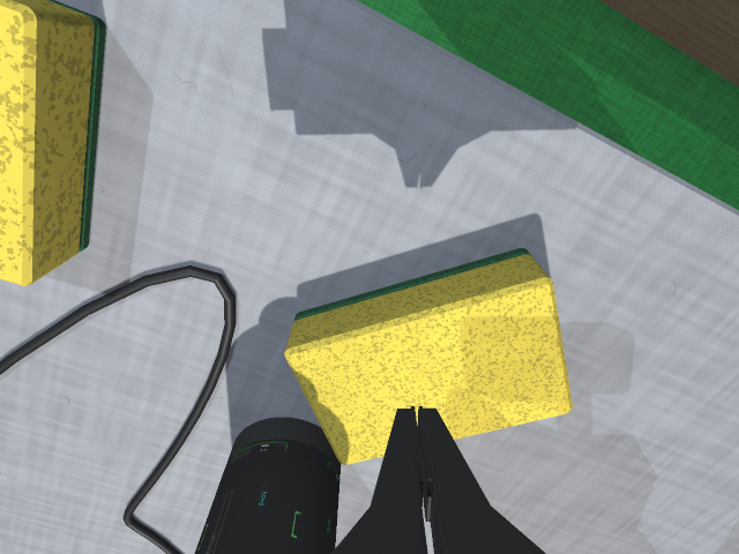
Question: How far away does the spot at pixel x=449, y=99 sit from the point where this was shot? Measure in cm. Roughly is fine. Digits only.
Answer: 16

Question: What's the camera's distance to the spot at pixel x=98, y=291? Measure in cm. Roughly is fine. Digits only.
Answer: 20

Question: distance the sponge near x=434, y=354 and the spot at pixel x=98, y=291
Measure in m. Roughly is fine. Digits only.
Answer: 0.15

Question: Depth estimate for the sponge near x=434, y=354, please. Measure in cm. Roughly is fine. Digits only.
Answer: 17

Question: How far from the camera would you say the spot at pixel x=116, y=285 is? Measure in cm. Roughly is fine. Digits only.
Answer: 20

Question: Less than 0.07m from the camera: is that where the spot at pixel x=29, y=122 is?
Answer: No

